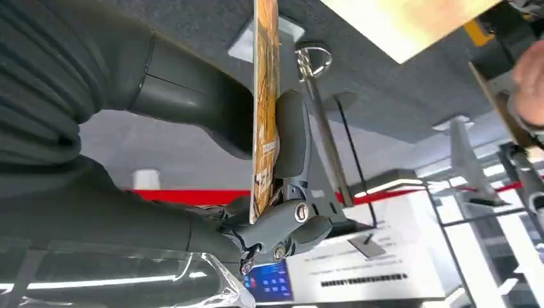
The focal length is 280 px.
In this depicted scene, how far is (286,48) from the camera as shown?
1.34m

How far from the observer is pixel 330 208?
1053mm

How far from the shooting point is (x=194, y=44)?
1.40 m

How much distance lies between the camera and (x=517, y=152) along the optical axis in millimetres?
1442

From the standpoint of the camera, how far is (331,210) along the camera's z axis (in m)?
1.04

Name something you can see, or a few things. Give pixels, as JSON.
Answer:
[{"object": "card", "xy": [266, 96]}]

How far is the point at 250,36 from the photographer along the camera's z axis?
4.575 feet
